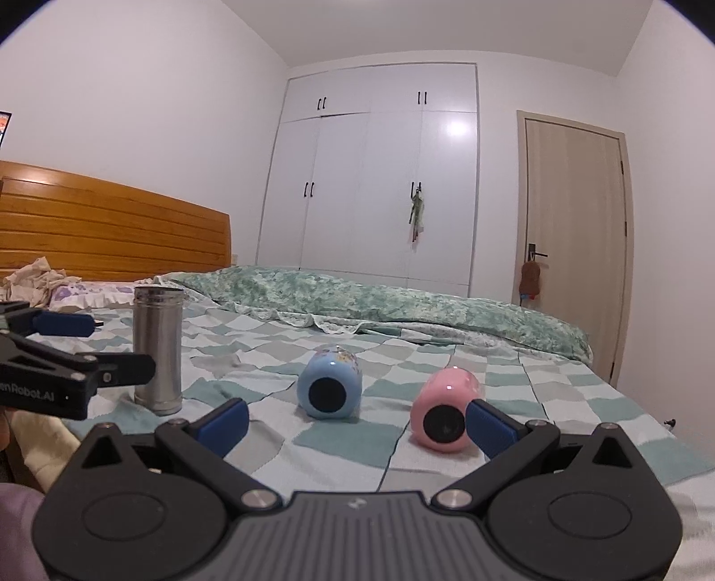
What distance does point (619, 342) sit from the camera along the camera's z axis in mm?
1793

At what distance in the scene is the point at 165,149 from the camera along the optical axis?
154.9cm

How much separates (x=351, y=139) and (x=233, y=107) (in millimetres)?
963

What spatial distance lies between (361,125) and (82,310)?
2310 mm

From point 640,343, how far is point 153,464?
2.426 m

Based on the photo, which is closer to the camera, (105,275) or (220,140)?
(105,275)

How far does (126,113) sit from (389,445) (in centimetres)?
201.6

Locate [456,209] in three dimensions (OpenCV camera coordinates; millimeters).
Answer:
(668, -778, 2123)

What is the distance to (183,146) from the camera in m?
1.677

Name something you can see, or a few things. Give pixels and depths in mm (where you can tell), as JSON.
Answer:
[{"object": "pink cup", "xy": [444, 413], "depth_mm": 326}, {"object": "bed", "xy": [558, 415]}, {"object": "blue cup", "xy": [330, 388], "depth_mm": 385}, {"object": "steel flask", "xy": [157, 348], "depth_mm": 321}]

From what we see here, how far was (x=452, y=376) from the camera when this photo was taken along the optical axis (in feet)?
1.229

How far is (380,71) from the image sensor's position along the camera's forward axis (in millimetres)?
2196

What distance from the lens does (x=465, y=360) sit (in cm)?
81.2

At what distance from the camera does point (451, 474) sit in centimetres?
27.8

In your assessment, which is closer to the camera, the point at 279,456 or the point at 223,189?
the point at 279,456

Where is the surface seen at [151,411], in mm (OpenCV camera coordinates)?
(-239, 102, 320)

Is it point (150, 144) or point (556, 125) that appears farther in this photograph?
point (556, 125)

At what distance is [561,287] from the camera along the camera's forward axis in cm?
192.3
